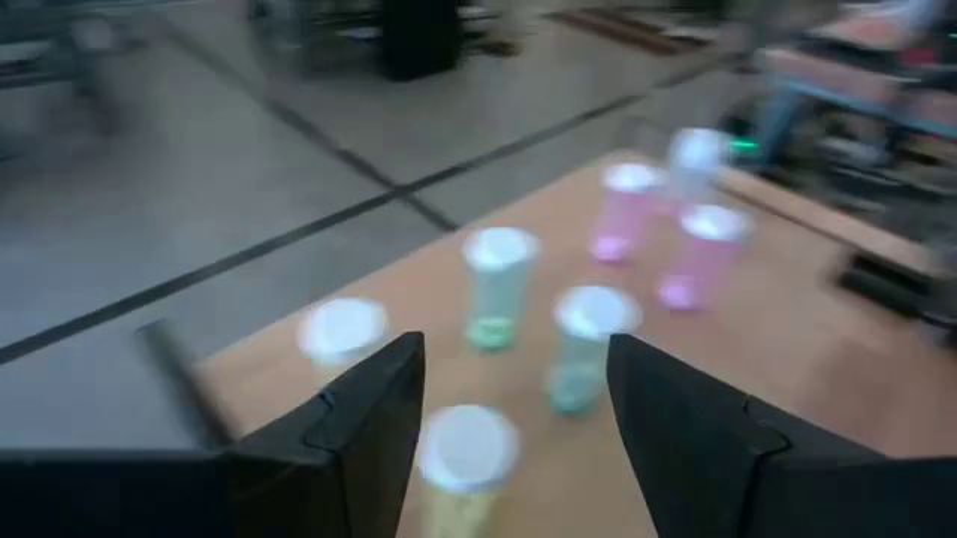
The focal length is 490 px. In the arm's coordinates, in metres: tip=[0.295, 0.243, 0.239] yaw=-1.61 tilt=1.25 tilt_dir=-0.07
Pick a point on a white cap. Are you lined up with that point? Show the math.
White cap: at (470, 441)
Where the gripper would land, going straight down: (504, 468)
Gap right in the picture ~ -0.010 m
Gap up in the picture ~ 0.008 m
Picture right, in the arm's axes = (cos(yaw), sin(yaw)) = (cos(-1.61), sin(-1.61)) = (-0.039, -0.999)
Picture up, in the arm's axes = (-sin(yaw), cos(yaw)) = (0.999, -0.039)
Move = gap right * picture right + gap up * picture up = -0.010 * (-0.039, -0.999) + 0.008 * (0.999, -0.039) = (0.008, 0.010) m
Goal = tip + move = (0.295, 0.243) + (0.008, 0.010) = (0.303, 0.253) m
Distance to move = sqrt(0.008**2 + 0.010**2) = 0.013 m
Lined up (within 0.02 m)? 0.013 < 0.02, so yes
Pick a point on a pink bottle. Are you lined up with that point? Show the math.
Pink bottle: at (715, 226)
Where the gripper would land, going straight down: (504, 468)
Gap right in the picture ~ 0.116 m
Gap up in the picture ~ 0.137 m
Picture right, in the arm's axes = (cos(yaw), sin(yaw)) = (cos(-1.61), sin(-1.61)) = (-0.039, -0.999)
Picture up, in the arm's axes = (-sin(yaw), cos(yaw)) = (0.999, -0.039)
Move = gap right * picture right + gap up * picture up = 0.116 * (-0.039, -0.999) + 0.137 * (0.999, -0.039) = (0.132, -0.121) m
Goal = tip + move = (0.295, 0.243) + (0.132, -0.121) = (0.427, 0.122) m
Distance to move = sqrt(0.132**2 + (-0.121)**2) = 0.179 m
Lined up (within 0.02 m)? 0.179 >= 0.02, so no
